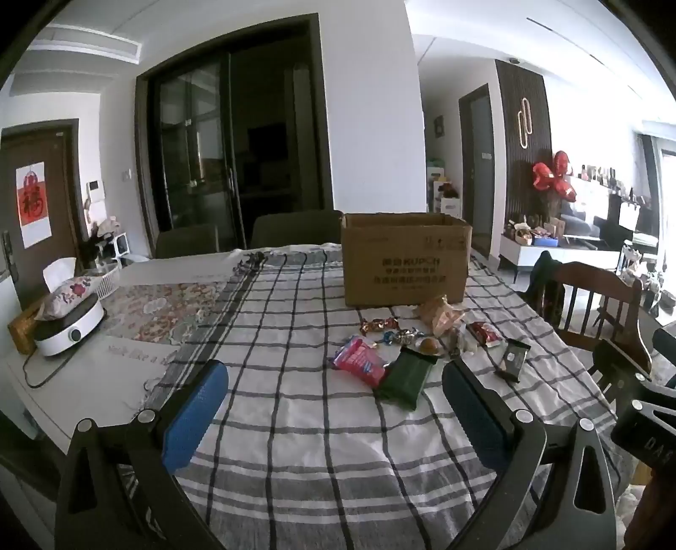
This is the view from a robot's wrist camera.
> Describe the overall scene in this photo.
This is a home interior with a table covered by a black and white checked cloth, where a cardboard box stands behind a small pile of wrapped snacks. Dark sliding glass doors are set in the white wall behind, and a living area with red balloons is visible on the right. The dark jaws of grippers reach in from the bottom of the view.
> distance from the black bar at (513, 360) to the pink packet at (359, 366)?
around 22.3 centimetres
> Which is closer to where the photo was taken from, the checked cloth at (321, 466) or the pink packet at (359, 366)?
the checked cloth
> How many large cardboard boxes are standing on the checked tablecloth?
There is one large cardboard box on the tablecloth.
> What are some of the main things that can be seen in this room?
The room contains a table with a checked cloth, a cardboard box, small snack packets, chairs, dark sliding glass doors, red balloons and a door with a red and white poster.
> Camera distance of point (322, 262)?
around 73.9 centimetres
